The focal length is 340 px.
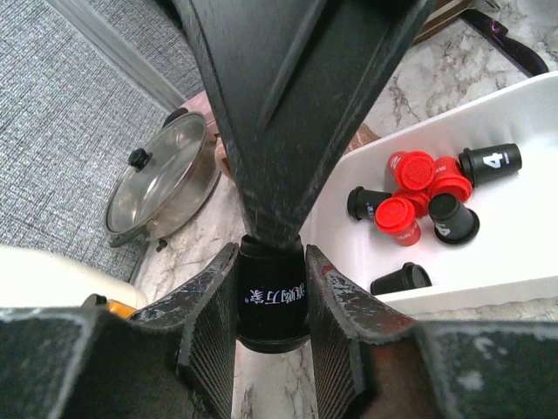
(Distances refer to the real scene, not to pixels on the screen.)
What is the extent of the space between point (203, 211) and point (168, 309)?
1.732ft

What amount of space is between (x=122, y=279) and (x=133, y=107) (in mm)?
394

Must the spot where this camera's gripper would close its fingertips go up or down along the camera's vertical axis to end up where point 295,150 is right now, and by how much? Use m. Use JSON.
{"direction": "up", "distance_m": 0.035}

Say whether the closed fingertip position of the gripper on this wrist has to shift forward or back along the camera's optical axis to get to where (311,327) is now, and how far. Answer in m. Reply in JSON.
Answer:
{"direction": "back", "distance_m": 0.024}

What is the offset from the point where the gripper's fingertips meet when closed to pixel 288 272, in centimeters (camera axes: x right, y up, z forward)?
(1.0, -0.6, -1.9)

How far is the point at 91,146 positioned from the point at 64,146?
0.051 meters

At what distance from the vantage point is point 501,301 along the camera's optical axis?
0.241 metres

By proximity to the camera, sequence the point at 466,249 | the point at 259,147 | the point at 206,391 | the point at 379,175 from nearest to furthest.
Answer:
the point at 206,391, the point at 259,147, the point at 466,249, the point at 379,175

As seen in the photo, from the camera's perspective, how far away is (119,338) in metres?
0.042

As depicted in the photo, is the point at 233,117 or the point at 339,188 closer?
the point at 233,117

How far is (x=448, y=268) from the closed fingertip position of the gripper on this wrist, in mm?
206

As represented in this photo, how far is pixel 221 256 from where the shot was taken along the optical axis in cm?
12.6

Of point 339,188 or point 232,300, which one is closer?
point 232,300

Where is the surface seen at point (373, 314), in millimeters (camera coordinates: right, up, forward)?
(21, -23, 76)

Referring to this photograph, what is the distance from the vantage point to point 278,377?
13.19 inches

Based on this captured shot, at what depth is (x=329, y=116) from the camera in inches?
3.80

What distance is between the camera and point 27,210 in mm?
573

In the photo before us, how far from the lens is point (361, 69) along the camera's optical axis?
94 millimetres

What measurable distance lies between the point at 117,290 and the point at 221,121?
49.2 cm

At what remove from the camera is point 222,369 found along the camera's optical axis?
0.318 feet

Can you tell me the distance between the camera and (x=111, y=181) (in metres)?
0.708

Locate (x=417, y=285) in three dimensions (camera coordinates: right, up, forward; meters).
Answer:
(0.108, -0.059, 0.266)

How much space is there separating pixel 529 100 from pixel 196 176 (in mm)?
445

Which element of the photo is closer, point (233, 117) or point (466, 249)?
point (233, 117)

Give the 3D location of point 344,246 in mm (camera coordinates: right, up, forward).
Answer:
(69, -37, 357)

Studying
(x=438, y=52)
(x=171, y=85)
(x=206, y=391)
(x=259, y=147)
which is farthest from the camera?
(x=171, y=85)

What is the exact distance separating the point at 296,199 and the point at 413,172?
228mm
